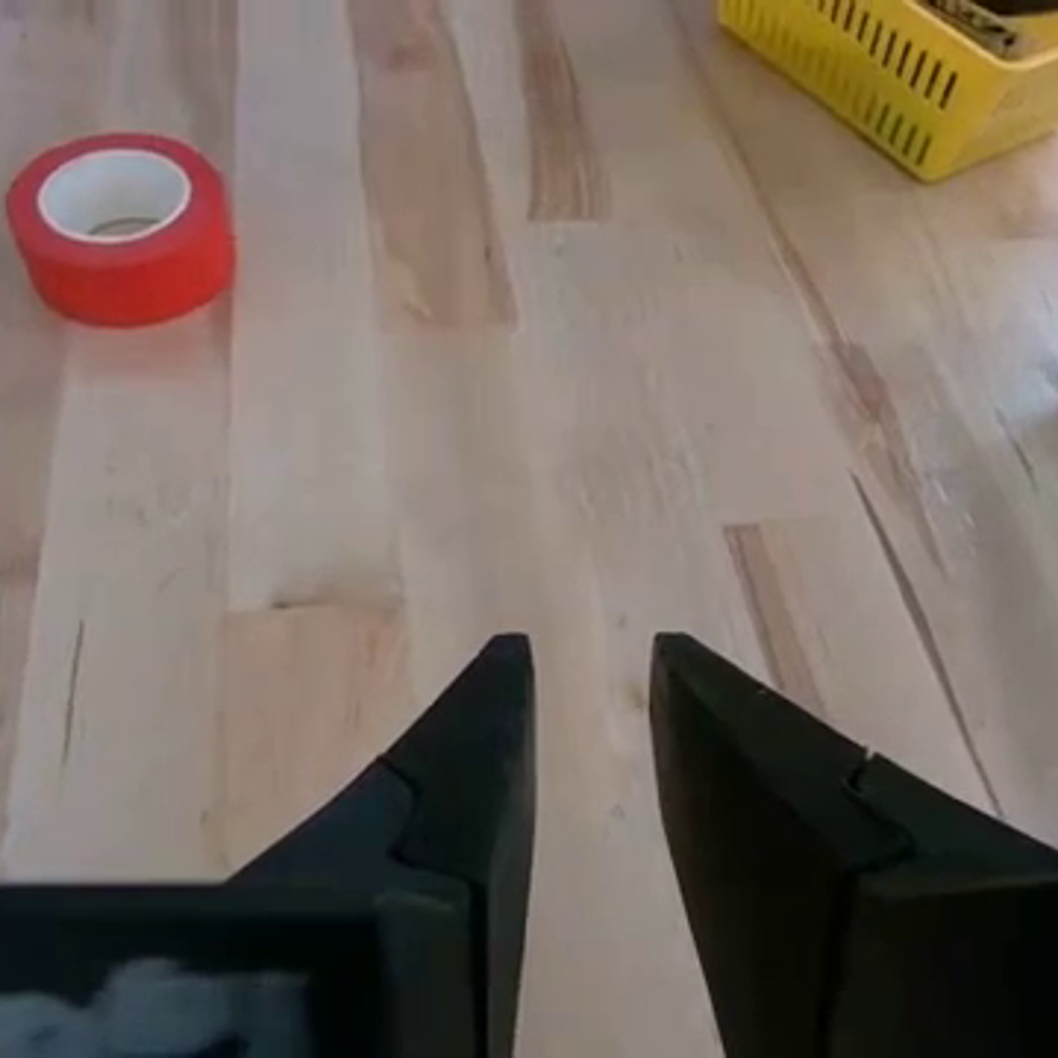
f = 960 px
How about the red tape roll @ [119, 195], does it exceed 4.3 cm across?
Yes
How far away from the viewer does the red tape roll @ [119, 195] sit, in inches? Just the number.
11.5
